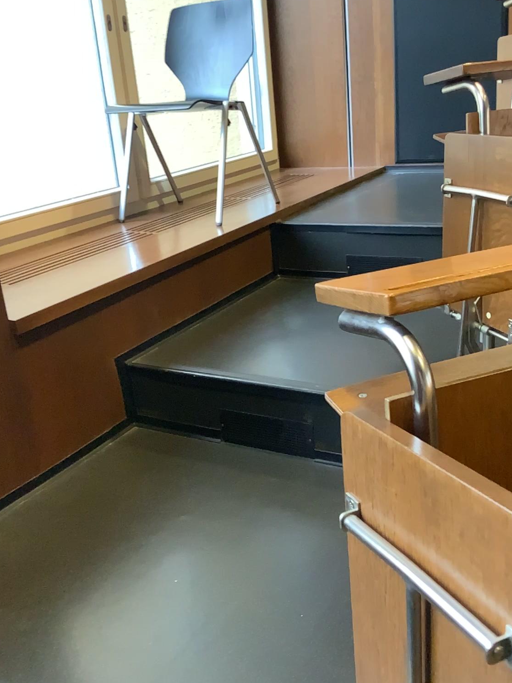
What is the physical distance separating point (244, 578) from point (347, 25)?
10.3 feet

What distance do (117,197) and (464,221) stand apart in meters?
1.84

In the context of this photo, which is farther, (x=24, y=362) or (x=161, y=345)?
(x=161, y=345)

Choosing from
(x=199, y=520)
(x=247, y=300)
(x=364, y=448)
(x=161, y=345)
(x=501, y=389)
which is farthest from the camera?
(x=247, y=300)

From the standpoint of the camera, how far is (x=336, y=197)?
3462 mm

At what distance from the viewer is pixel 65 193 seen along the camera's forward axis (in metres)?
2.87

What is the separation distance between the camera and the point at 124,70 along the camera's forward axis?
3.04 meters

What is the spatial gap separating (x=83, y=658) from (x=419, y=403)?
94 cm

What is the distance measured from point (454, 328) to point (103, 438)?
1.08 metres

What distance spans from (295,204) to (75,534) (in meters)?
2.03

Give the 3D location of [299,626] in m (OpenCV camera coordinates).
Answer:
(0.08, 0.55, 1.41)

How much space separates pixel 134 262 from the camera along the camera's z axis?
2336 mm

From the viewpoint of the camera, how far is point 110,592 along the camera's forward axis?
1.54 m

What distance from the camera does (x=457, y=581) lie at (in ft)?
2.18

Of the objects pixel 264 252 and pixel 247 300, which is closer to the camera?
pixel 247 300

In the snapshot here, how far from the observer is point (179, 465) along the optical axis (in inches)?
80.9

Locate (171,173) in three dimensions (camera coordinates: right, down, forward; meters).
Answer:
(-0.40, -0.80, 3.48)

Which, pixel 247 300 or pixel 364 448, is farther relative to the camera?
pixel 247 300

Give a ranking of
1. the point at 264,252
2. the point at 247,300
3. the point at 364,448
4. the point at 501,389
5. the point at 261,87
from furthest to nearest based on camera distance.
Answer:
the point at 261,87 > the point at 264,252 > the point at 247,300 > the point at 501,389 > the point at 364,448

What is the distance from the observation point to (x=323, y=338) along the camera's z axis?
229cm

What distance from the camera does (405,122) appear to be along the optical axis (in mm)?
3838

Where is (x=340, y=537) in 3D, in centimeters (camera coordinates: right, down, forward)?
(18, 42, 159)

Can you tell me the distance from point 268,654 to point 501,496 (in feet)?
2.93
